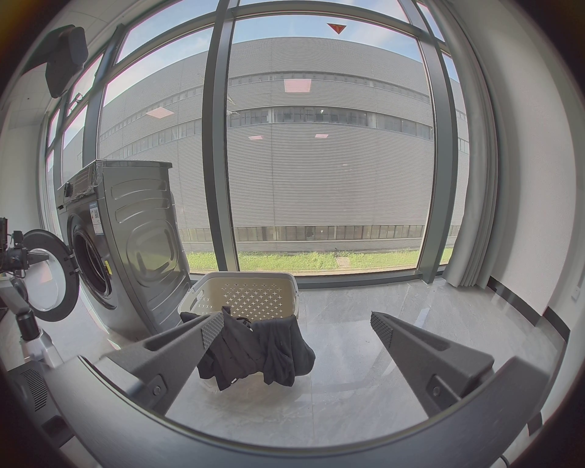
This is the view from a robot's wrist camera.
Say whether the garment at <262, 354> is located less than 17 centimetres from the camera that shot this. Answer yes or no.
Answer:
No.
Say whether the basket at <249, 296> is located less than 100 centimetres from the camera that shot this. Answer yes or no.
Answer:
Yes.
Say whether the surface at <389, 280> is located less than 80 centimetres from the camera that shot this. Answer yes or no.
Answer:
No.
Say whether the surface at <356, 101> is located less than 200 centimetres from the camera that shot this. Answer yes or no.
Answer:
Yes.
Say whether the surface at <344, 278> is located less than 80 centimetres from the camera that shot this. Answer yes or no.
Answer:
No.
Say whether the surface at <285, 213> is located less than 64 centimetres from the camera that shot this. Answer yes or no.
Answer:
No.
